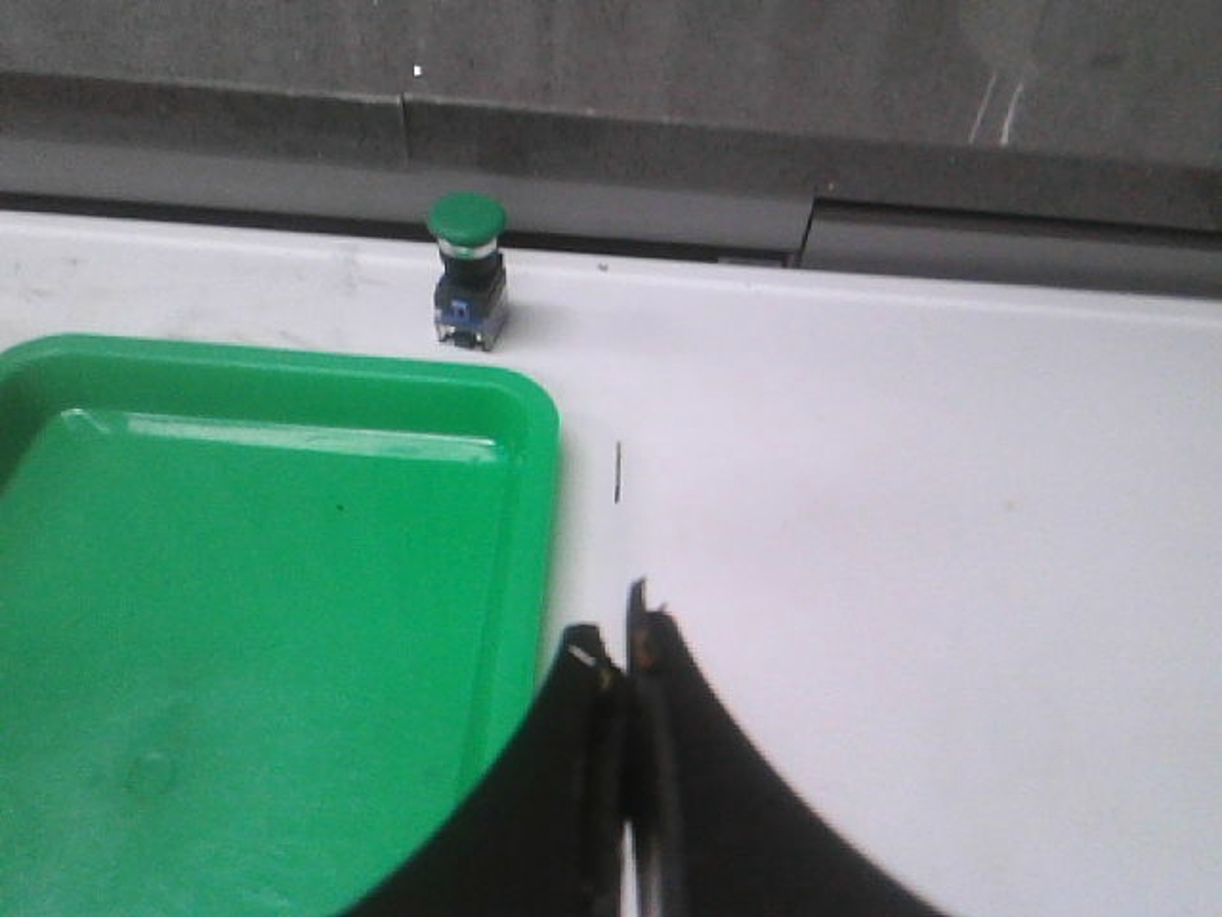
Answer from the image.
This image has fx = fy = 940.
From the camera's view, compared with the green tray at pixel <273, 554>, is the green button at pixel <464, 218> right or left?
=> right
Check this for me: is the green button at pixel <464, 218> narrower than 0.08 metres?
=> yes
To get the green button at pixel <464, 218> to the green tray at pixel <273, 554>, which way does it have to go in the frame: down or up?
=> down
